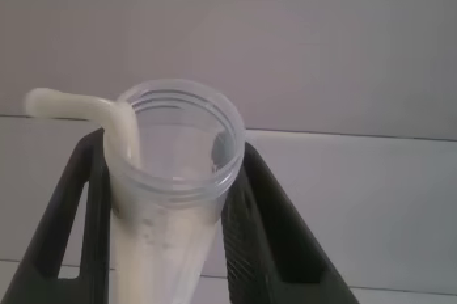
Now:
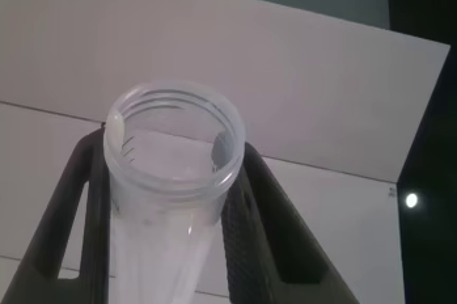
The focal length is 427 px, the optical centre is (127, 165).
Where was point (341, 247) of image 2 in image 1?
[422, 218]
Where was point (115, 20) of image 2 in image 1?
[149, 21]
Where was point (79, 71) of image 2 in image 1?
[121, 77]
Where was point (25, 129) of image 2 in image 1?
[77, 141]
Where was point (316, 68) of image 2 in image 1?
[367, 33]
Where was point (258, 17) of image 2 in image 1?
out of view
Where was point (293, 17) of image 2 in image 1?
out of view
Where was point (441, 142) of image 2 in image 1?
out of view
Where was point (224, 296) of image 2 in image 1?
hidden
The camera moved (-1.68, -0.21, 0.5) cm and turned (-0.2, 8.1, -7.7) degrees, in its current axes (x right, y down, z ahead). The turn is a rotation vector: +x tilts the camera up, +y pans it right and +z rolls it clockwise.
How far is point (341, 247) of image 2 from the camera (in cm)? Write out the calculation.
Match in image 1: (422, 218)
Lens distortion: small
Corrected for the turn = (422, 218) rotated by (0.2, -8.1, 7.7) degrees = (332, 244)
Shift in x = 332 - 341 = -9 px, too small to triangulate
Depth ≈ 109.6 cm
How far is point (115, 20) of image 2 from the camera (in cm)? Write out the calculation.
Match in image 1: (149, 21)
Lens distortion: small
Corrected for the turn = (149, 21) rotated by (0.2, -8.1, 7.7) degrees = (108, 20)
Shift in x = 108 - 115 = -7 px, too small to triangulate
Depth ≈ 107.8 cm
